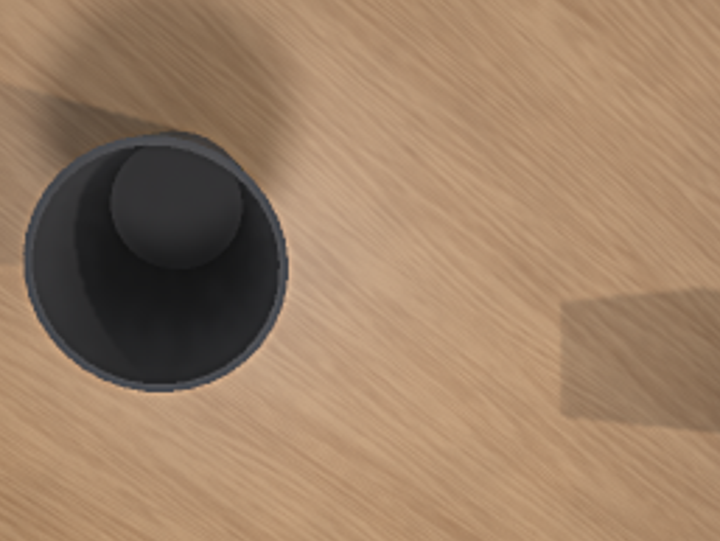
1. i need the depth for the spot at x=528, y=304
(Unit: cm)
47.7 cm from the camera.
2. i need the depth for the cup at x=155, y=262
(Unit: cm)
45.0 cm from the camera.
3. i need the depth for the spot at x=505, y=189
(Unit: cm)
46.2 cm from the camera.
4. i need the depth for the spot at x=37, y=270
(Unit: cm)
34.7 cm from the camera.
